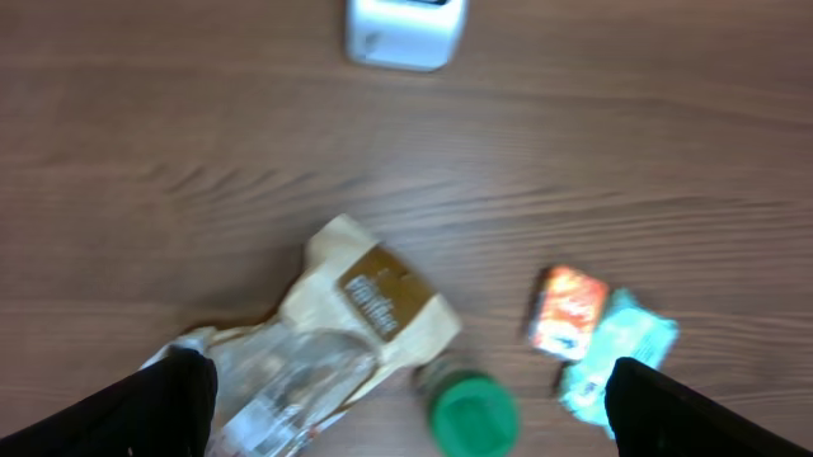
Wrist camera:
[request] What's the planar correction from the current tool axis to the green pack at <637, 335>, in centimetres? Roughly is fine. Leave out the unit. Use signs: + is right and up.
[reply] (21, -18)
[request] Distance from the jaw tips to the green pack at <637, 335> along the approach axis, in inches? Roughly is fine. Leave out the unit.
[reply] 9
